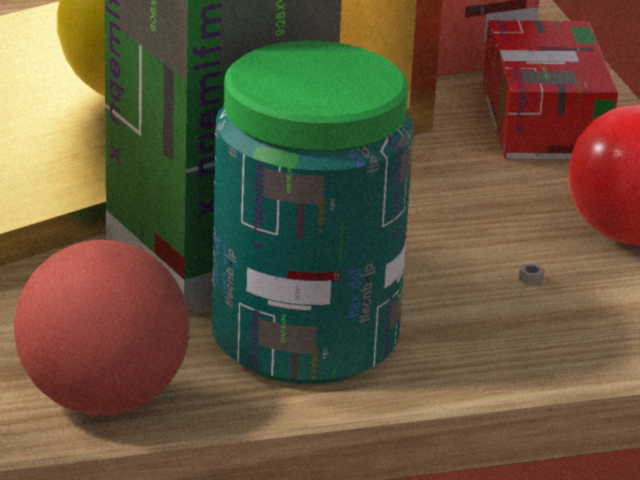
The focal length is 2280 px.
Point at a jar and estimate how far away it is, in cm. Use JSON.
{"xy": [310, 210], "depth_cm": 85.4}
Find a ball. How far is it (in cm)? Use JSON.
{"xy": [101, 327], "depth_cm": 83.4}
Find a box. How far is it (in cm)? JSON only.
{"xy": [544, 85], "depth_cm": 106.2}
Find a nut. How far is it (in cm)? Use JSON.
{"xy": [531, 274], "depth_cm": 97.1}
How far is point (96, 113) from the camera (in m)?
1.063
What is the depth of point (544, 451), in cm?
90.8
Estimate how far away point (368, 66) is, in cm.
87.9
